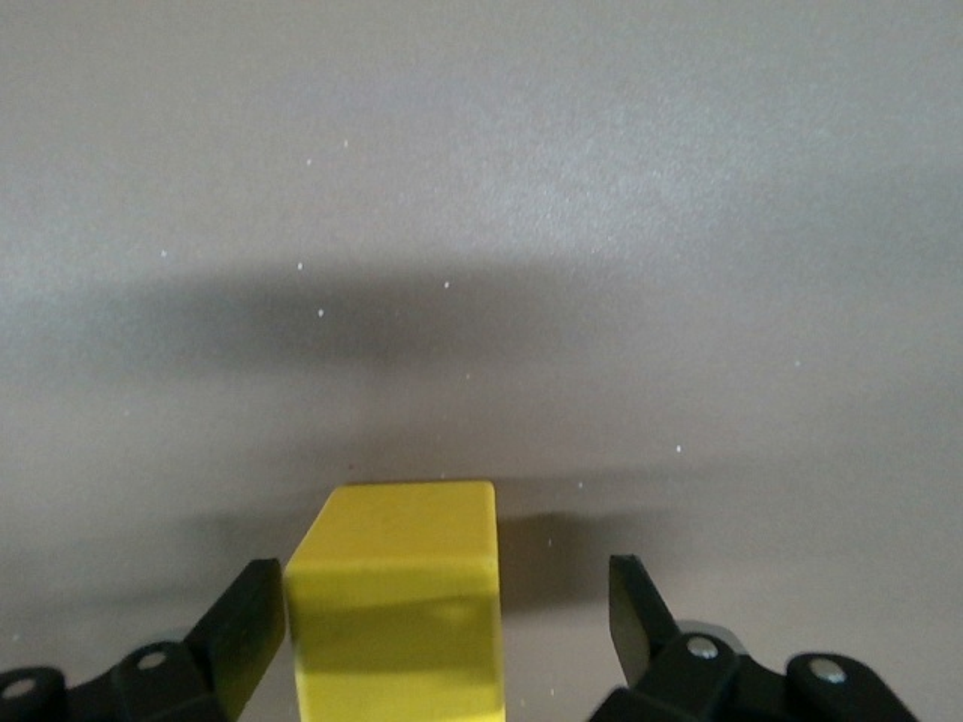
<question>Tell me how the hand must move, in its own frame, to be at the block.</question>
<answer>left 1 centimeter; up 1 centimeter; back 3 centimeters</answer>
